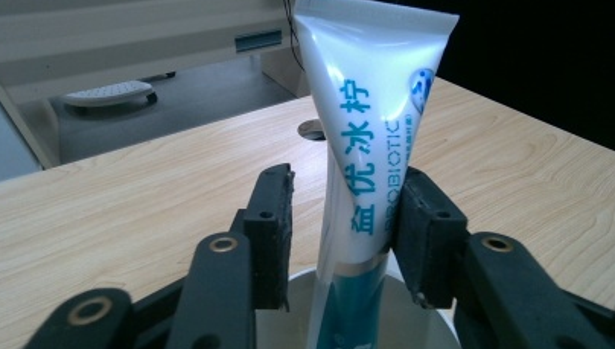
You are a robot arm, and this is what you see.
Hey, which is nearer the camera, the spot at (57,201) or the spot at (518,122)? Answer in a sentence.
Between the spot at (57,201) and the spot at (518,122), the one that comes first in depth is the spot at (57,201).

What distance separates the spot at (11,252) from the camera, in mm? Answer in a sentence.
The camera sees the spot at (11,252) at a depth of 258 mm.

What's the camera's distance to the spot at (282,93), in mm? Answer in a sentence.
The spot at (282,93) has a depth from the camera of 1899 mm.

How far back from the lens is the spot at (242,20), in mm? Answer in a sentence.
Along the camera's viewing axis, the spot at (242,20) is 1338 mm out.

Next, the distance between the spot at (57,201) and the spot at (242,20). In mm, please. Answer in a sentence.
The actual distance between the spot at (57,201) and the spot at (242,20) is close to 1225 mm.

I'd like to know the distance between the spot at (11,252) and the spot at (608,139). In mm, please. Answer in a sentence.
The distance of the spot at (11,252) from the spot at (608,139) is about 921 mm.

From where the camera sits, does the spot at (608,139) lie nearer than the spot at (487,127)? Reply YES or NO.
NO

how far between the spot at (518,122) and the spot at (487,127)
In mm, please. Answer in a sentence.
The estimated distance from the spot at (487,127) to the spot at (518,122) is 44 mm.

